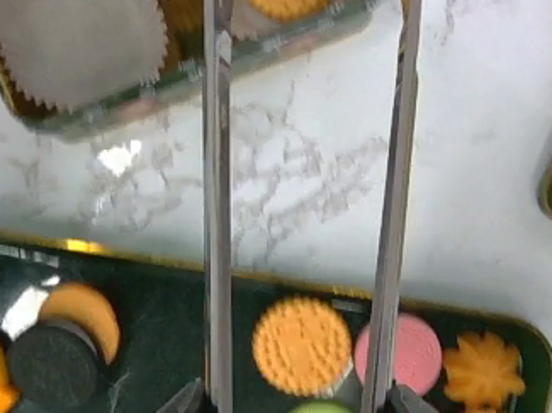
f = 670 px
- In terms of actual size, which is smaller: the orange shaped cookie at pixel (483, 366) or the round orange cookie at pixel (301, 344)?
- The orange shaped cookie.
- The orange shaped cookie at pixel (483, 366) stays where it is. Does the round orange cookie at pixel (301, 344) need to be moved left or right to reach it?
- Right.
